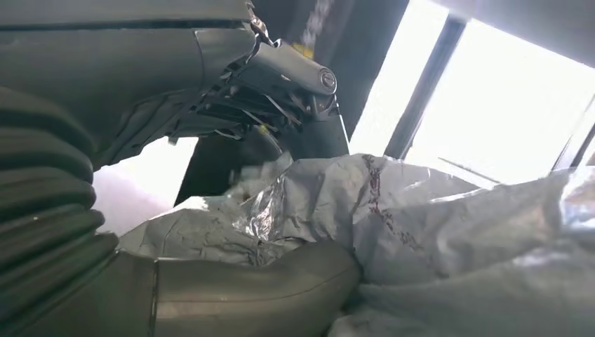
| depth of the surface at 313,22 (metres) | 0.302 |
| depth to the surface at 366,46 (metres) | 0.300 |
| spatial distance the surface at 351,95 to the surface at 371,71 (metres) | 0.031 |
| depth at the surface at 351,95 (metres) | 0.310 |
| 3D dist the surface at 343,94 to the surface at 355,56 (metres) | 0.039 |
